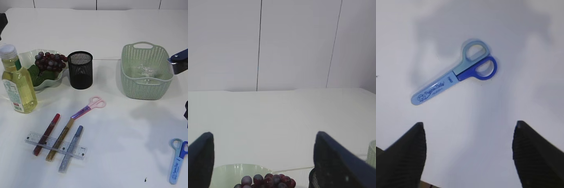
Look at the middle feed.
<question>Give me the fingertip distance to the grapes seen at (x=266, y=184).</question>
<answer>10.4 inches</answer>
